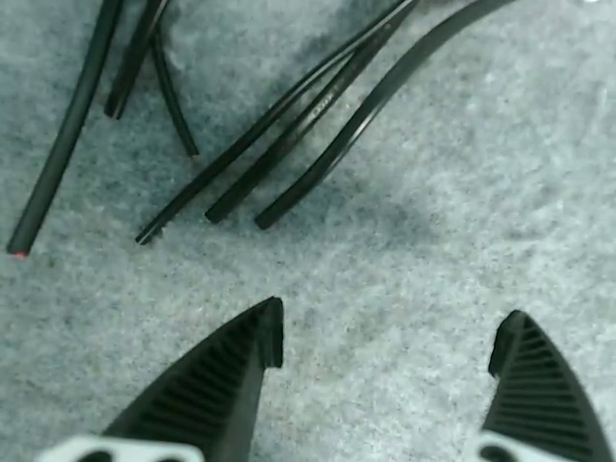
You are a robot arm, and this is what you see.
What depth would a depth sensor at the camera report for the point at <87, 211>? In centimeters, please. Answer in JSON.

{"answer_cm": 14.8}

The point at <545, 426> from the point at <548, 66>, distance? In centimeters, please. Answer in JSON.

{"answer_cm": 11.3}

Let me know the depth of the point at <265, 154>. In centimeters, please. Answer in JSON.

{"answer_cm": 14.0}

Compare the point at <545, 426> with the point at <372, 47>: which one is closer to the camera? Answer in JSON.

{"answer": "point at <545, 426>"}

depth from camera for the point at <103, 121>
In centimeters, please. Answer in JSON.

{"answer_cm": 14.4}

Report the depth value at the point at <548, 66>. In centimeters, please. Answer in JSON.

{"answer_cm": 14.1}

